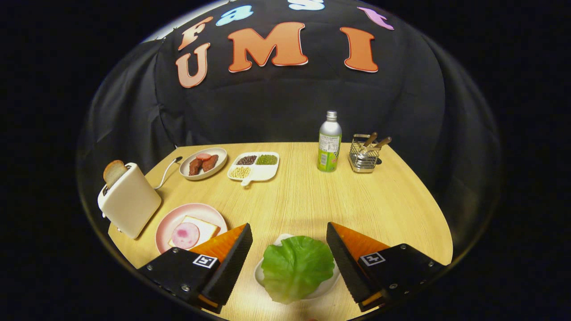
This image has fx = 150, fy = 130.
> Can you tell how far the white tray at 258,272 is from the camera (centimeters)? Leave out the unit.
18.6
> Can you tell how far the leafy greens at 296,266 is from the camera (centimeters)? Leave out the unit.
15.5
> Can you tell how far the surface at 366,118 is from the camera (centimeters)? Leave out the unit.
58.5
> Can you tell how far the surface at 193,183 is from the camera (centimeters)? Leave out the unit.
42.4
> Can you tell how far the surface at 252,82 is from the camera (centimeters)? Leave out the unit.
57.0
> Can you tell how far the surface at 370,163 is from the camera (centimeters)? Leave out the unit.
39.6
